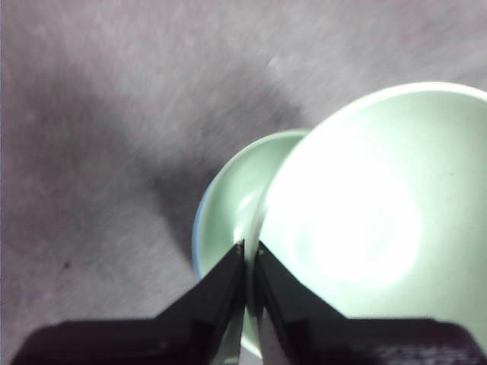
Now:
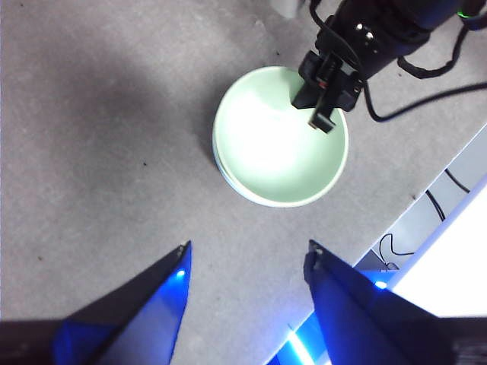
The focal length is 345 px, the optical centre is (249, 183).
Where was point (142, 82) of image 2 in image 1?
[88, 120]
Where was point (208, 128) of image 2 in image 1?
[187, 206]
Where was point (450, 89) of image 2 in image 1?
out of view
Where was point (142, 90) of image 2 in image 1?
[86, 132]
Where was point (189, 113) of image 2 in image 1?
[160, 179]
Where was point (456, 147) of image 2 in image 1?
out of view
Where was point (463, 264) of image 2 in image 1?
out of view
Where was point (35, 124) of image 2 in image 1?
out of view
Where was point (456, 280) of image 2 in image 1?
out of view
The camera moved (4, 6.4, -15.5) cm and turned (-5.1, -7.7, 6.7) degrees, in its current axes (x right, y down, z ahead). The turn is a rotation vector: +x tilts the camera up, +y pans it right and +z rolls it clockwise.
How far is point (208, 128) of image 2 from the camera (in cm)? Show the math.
Match in image 1: (187, 206)
Lens distortion: small
Corrected for the turn = (187, 206) rotated by (5.1, 7.7, -6.7) degrees = (235, 179)
Disparity in y = 179 - 128 = 51 px
Pixels from centre = 179 - 183 = -4 px
Depth = (focal length * move down - pixels from centre * move ahead) / disparity = (345 * 6.4 - (-4) * (-15.5)) / 51 = (2208 - 62) / 51 = 2146 / 51 = 42.1 cm
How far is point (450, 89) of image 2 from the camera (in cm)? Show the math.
Match in image 1: out of view, so can't triangulate
Depth ≈ 47.6 cm
